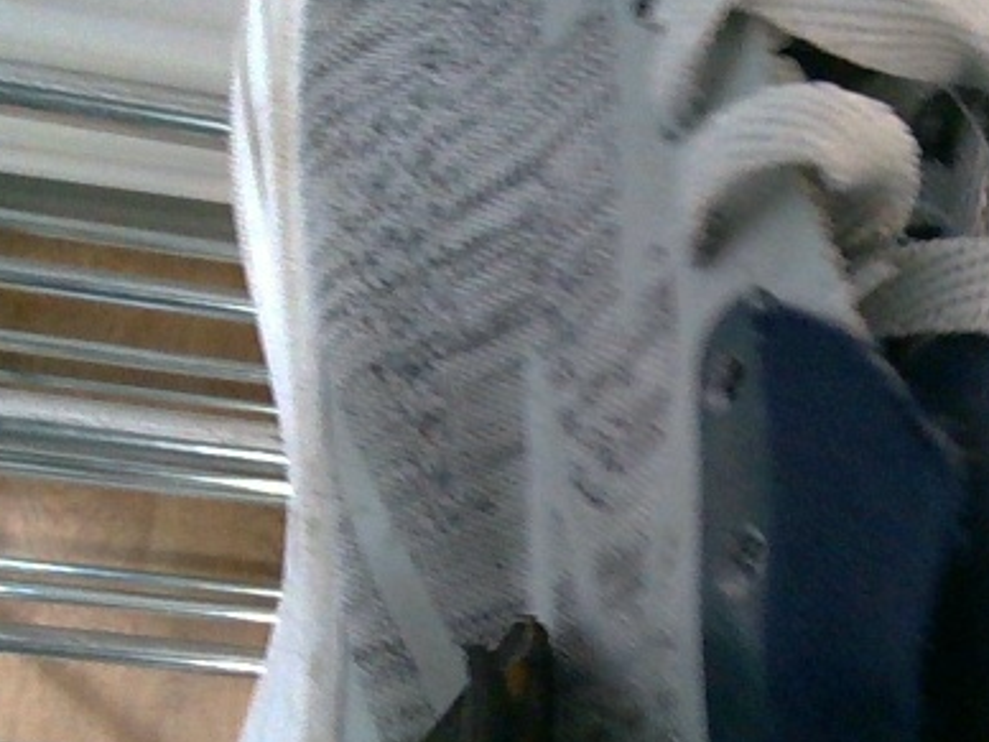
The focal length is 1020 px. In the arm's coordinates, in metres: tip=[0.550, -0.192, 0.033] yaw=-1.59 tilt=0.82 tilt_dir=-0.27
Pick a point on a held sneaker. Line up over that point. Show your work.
Held sneaker: at (462, 279)
Spot straight below the gripper: (702, 659)
Gap right in the image ~ -0.026 m
Gap up in the image ~ 0.040 m
Image right, in the arm's axes = (cos(yaw), sin(yaw)) = (cos(-1.59), sin(-1.59)) = (-0.019, -1.000)
Image up, in the arm's axes = (-sin(yaw), cos(yaw)) = (1.000, -0.019)
Move = gap right * image right + gap up * image up = -0.026 * (-0.019, -1.000) + 0.040 * (1.000, -0.019) = (0.040, 0.025) m
New position = tip + move = (0.550, -0.192) + (0.040, 0.025) = (0.590, -0.167) m
Distance to move = sqrt(0.040**2 + 0.025**2) = 0.047 m
Lined up before the move (within 0.02 m)? 0.047 >= 0.02, so no
